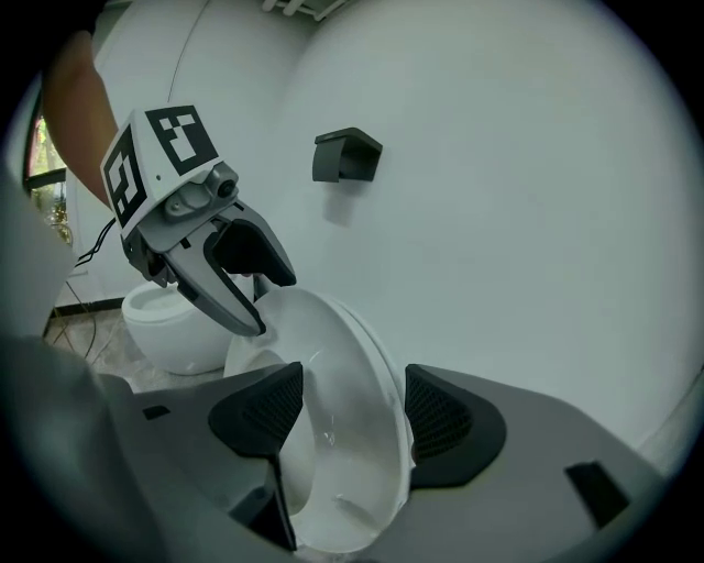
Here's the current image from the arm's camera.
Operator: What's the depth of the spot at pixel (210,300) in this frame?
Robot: ~9.4 centimeters
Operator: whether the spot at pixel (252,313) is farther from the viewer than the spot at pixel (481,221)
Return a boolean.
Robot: false
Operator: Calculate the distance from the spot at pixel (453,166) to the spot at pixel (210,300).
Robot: ~41.7 centimeters
